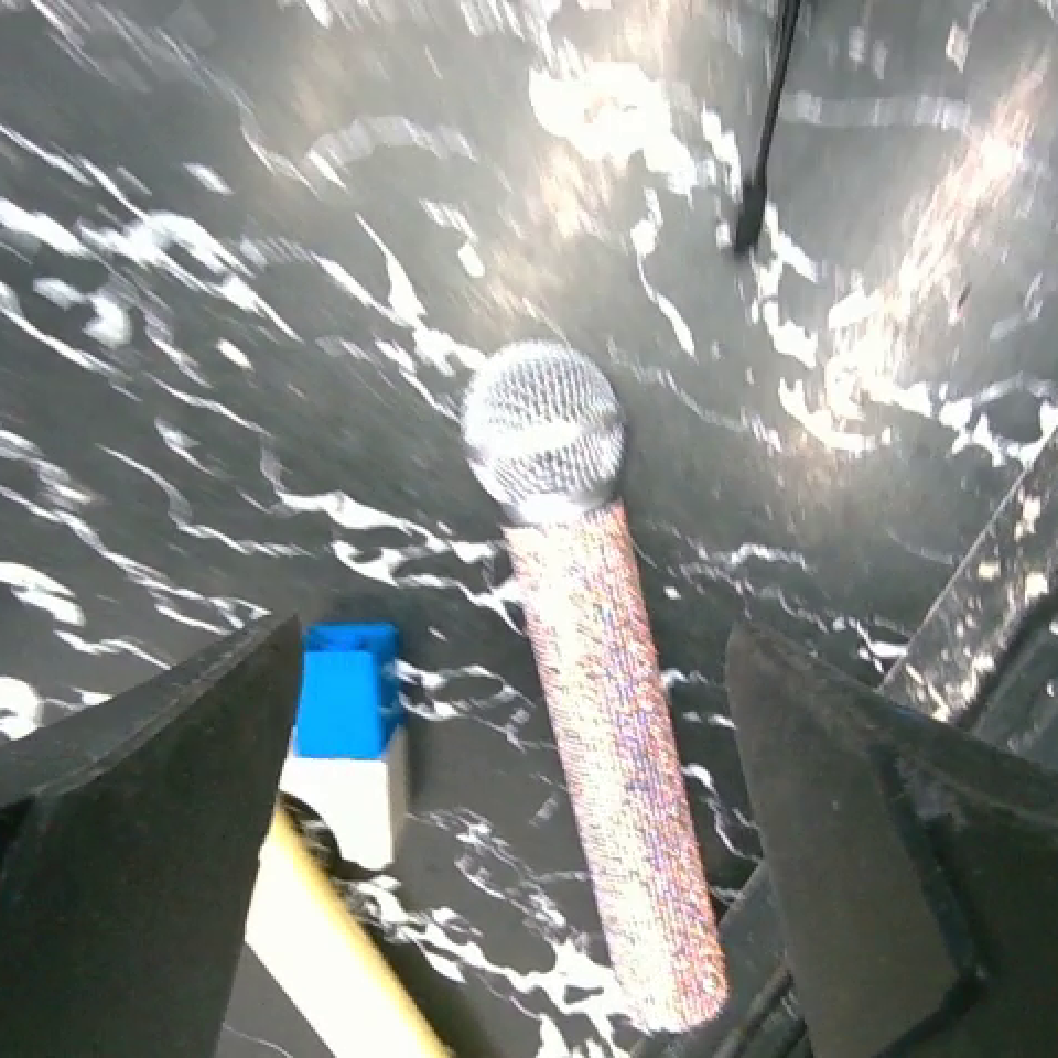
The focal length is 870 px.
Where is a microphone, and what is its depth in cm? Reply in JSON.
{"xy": [543, 417], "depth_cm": 24.8}
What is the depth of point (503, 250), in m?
0.29
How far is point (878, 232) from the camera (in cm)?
27.5
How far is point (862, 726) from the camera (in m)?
0.10
